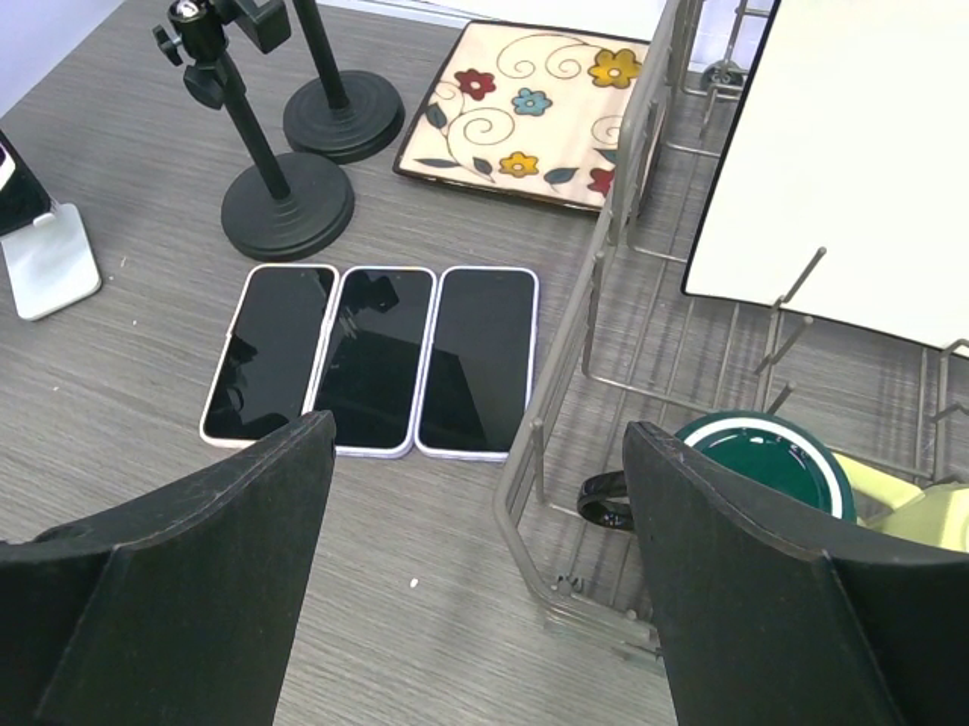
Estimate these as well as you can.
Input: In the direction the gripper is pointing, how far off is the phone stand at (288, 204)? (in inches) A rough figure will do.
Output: 13
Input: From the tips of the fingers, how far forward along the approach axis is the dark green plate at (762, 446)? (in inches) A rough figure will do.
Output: 2
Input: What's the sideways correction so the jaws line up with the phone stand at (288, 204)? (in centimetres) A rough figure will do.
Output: left 16
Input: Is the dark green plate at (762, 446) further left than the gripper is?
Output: No.
